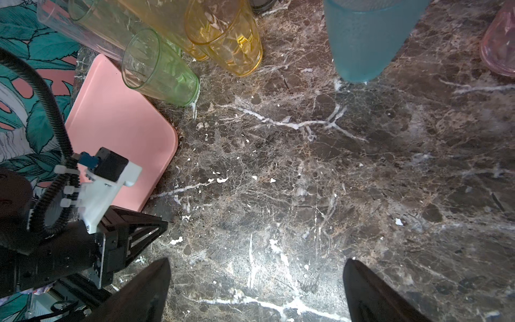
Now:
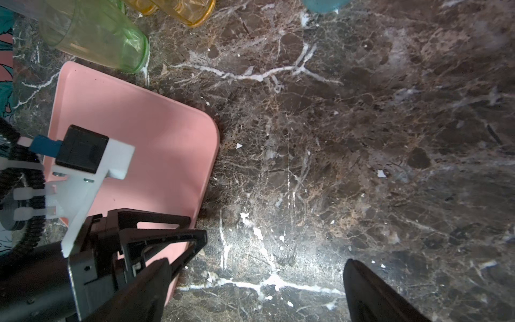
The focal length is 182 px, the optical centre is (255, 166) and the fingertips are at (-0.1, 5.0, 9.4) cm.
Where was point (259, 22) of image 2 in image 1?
[298, 82]
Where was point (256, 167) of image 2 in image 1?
[287, 200]
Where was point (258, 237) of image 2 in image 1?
[284, 263]
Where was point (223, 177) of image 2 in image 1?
[256, 206]
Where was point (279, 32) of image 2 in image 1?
[315, 92]
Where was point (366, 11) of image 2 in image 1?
[390, 86]
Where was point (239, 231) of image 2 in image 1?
[267, 255]
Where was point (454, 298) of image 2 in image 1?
out of view
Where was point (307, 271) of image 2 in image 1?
[328, 299]
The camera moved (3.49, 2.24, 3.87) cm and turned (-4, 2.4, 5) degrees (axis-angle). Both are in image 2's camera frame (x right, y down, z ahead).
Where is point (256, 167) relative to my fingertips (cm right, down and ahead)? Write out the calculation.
Match in image 1: (287, 200)
Lens distortion: small
Without the rotation = (287, 200) rotated by (4, -2.4, -5) degrees = (281, 184)
Parallax in x = 281 - 256 = 25 px
Pixels from centre = 281 - 255 = 26 px
Depth = (focal length * move right - pixels from centre * move ahead) / parallax = (182 * 3.49 - 26 * 3.87) / 25 = (635.18 - 100.62) / 25 = 534.56 / 25 = 21.4 cm
Right of the camera = (x - centre x) * depth / focal length = (256 - 255) * 21.4 / 182 = 0.1 cm
Down from the camera = (y - centre y) * depth / focal length = (167 - 166) * 21.4 / 182 = 0.1 cm
Offset = (right, down, depth) - fingertips = (0.1, 0.1, 21.4) - (-0.1, 5.0, 9.4) = (0.2, -4.9, 12.0) cm
Between the fingers? no
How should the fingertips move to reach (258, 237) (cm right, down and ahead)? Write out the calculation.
Match in image 1: (284, 263)
Lens distortion: small
Without the rotation = (284, 263) rotated by (4, -2.4, -5) degrees = (283, 244)
Parallax in x = 283 - 258 = 25 px
Pixels from centre = 283 - 255 = 28 px
Depth = (focal length * move right - pixels from centre * move ahead) / parallax = (182 * 3.49 - 28 * 3.87) / 25 = (635.18 - 108.36) / 25 = 526.82 / 25 = 21.1 cm
Right of the camera ~ 0.4 cm
Down from the camera ~ 7.7 cm
Offset = (right, down, depth) - fingertips = (0.4, 7.7, 21.1) - (-0.1, 5.0, 9.4) = (0.5, 2.7, 11.7) cm
Between the fingers? no
